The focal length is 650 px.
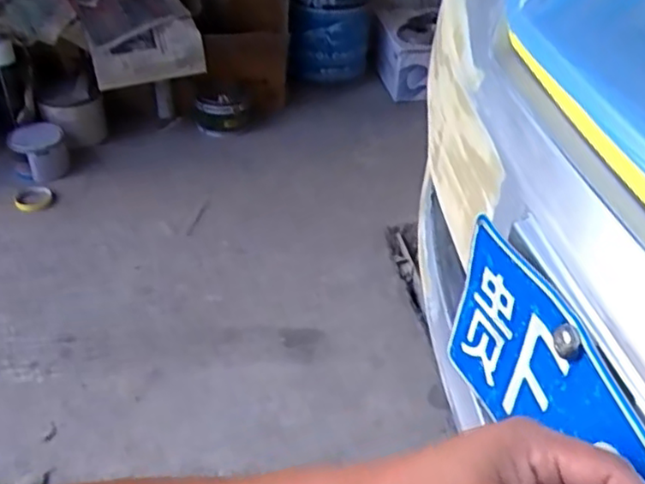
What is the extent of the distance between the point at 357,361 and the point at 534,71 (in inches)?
29.64

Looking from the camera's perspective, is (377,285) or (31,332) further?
(377,285)

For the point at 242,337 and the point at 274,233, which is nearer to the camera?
the point at 242,337

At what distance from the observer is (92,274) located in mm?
1251

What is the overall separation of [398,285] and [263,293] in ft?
0.930

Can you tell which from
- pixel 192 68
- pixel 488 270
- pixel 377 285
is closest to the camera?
pixel 488 270

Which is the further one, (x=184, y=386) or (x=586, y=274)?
(x=184, y=386)

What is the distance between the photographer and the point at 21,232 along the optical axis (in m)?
1.371

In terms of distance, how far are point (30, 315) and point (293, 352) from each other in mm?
507

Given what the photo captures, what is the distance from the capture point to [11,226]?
4.602 ft

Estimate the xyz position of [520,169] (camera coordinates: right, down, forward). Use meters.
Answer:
(0.133, -0.049, 0.441)

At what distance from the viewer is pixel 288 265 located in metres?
1.324

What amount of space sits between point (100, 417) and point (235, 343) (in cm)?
26.6

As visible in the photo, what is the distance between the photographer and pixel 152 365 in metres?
1.140

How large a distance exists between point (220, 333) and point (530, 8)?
852 mm

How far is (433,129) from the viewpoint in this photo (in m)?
0.632

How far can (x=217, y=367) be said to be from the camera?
1.140 meters

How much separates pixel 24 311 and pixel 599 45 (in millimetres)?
1120

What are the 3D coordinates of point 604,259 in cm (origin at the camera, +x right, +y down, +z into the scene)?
(15.1, 1.0, 35.2)

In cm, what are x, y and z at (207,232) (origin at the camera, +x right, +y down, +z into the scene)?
(-25.6, -2.1, 143.3)

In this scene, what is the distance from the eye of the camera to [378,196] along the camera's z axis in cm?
154.0

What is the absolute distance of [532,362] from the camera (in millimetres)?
394

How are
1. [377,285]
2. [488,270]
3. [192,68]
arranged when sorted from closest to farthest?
[488,270], [377,285], [192,68]
